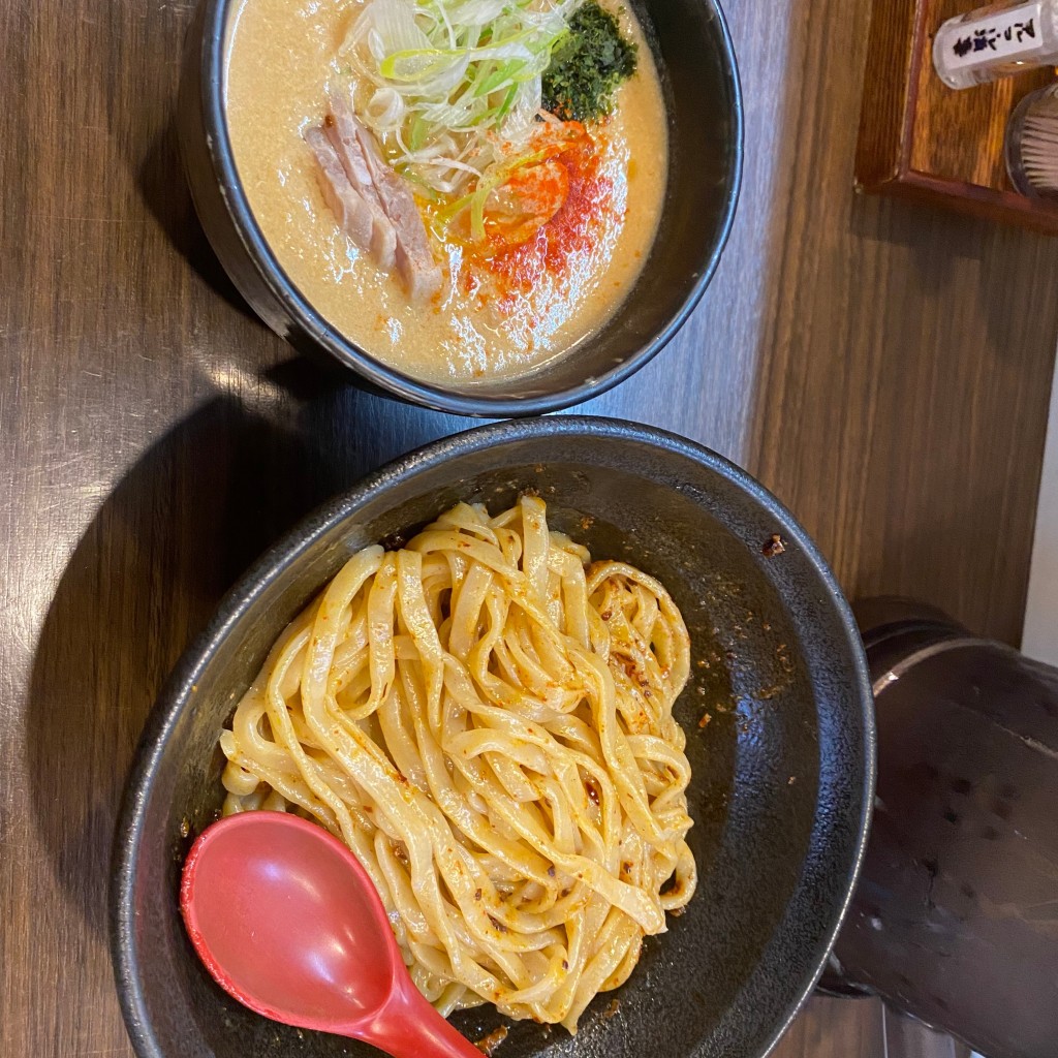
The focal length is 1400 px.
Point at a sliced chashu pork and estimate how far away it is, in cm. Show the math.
Position in the image: (378, 204)
Opposite edges: (332, 95), (429, 297)
Span in the image = sqrt((429 - 332)^2 + (297 - 95)^2) = 224 px
Actual span ≈ 6.5 cm
Depth = focal length * actual span / span in the image = 1400 * 6.5 / 224 = 40.6 cm
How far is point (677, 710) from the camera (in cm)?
48.2
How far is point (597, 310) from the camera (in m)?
0.443
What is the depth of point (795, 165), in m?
0.510
